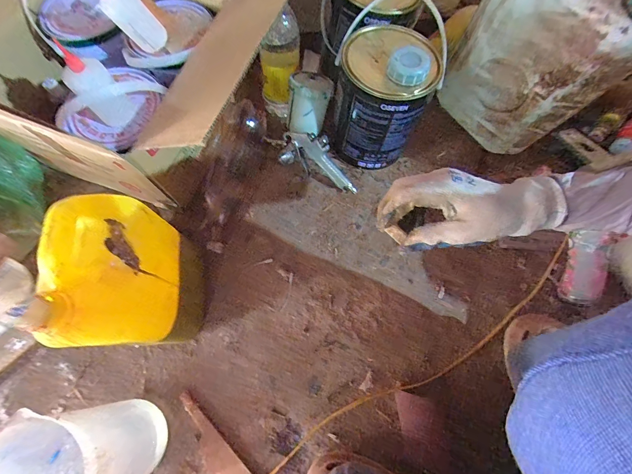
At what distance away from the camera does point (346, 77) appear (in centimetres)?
52.4

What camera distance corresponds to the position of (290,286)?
598 millimetres

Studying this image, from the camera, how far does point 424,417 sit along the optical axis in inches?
20.55

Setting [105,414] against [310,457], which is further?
[310,457]

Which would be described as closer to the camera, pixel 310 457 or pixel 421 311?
pixel 310 457

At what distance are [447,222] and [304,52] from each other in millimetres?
674

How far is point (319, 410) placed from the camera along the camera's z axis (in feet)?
1.740

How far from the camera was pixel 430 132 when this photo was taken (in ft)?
2.383

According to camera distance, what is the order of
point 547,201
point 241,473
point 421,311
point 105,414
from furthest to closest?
1. point 421,311
2. point 241,473
3. point 105,414
4. point 547,201

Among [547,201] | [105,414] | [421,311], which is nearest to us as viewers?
[547,201]

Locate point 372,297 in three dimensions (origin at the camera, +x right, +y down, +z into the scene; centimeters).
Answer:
(10.6, 11.3, 58.7)

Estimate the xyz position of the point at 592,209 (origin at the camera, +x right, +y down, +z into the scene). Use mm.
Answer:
(255, -26, 289)

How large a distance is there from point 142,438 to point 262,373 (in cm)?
19.1

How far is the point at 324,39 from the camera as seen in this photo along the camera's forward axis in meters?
0.635

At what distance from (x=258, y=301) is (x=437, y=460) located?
0.395 metres

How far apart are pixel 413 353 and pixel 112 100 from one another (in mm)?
631

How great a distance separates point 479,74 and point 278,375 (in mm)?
660

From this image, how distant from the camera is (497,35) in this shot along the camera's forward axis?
52.7cm

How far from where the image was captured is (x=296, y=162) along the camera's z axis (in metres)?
0.668

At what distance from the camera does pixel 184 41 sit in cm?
53.7

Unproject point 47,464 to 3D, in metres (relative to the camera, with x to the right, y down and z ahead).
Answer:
(-0.369, 0.312, 0.429)

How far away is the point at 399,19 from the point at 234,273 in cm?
54.7

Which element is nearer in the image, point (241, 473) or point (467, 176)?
point (467, 176)
